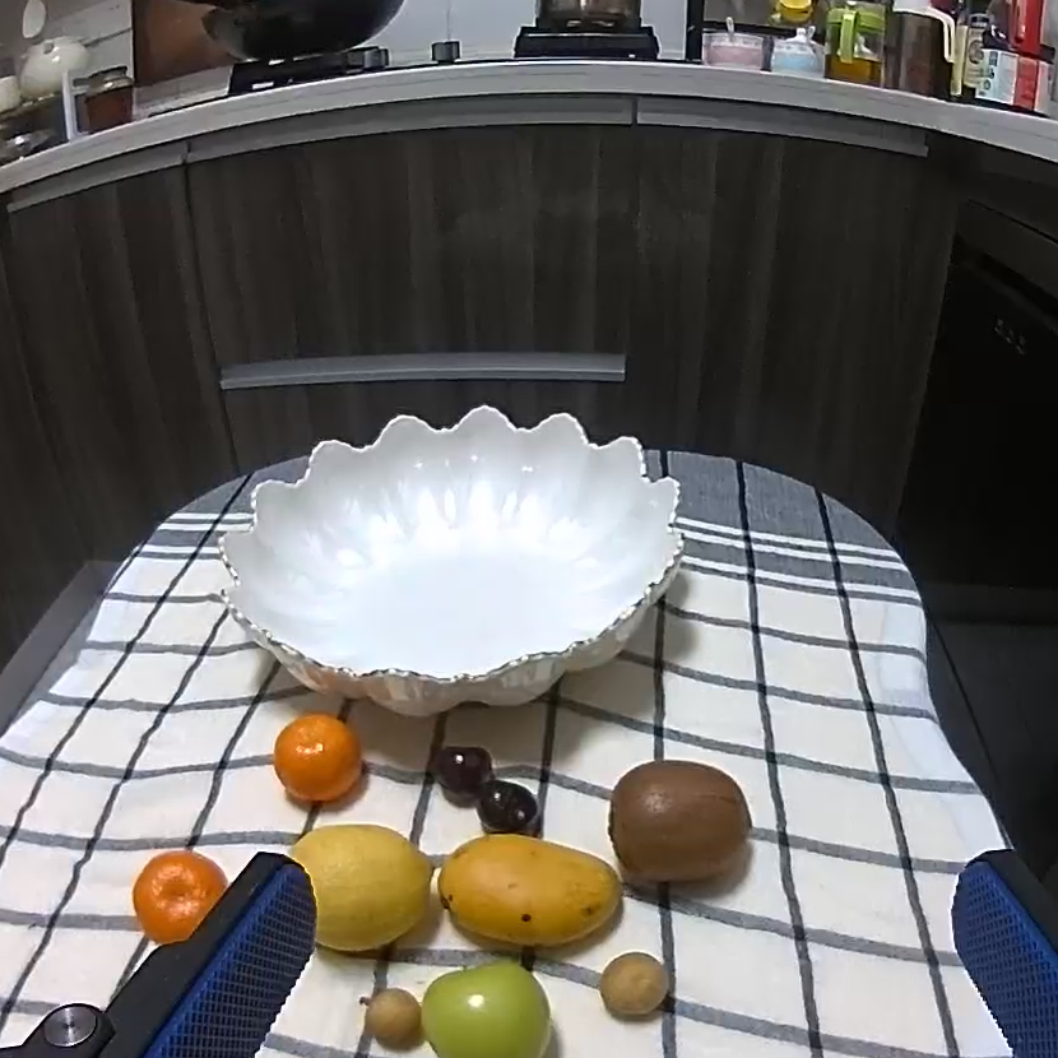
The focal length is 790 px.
1. If I tell someone standing where the camera is to look left of the green apple at (x=486, y=1021) to find the kiwi at (x=678, y=822), is that correct advice?
[a] yes [b] no
b
2. If a curtain were drawn across the photo starting from the left edge, would the cloth at (x=785, y=770) be hidden before the centre is?
[a] no [b] yes
a
3. In a left-to-right mirrored copy of this picture, which half holds the part of the cloth at (x=785, y=770): left or right?
[a] right [b] left
b
4. Which way could the kiwi at (x=678, y=822) slide in the image and risk hitting the green apple at (x=486, y=1021), right or left?
[a] right [b] left
b
